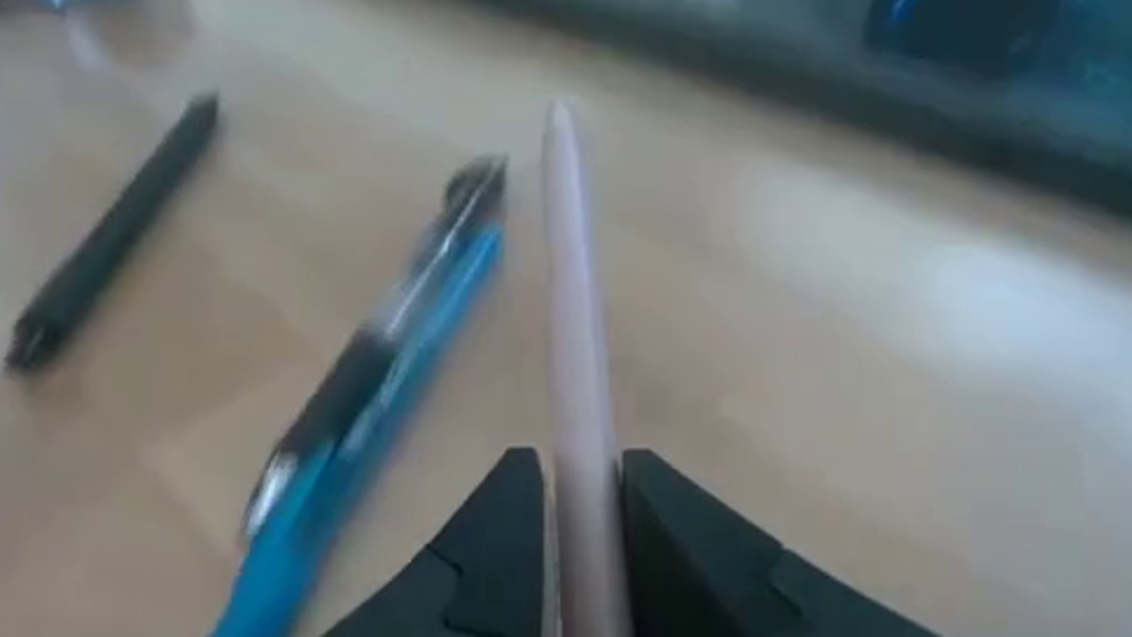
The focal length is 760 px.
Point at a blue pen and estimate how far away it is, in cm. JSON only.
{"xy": [327, 456], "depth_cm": 14.8}
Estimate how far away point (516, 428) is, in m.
0.17
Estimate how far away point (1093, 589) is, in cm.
13.7
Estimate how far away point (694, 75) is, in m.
0.31
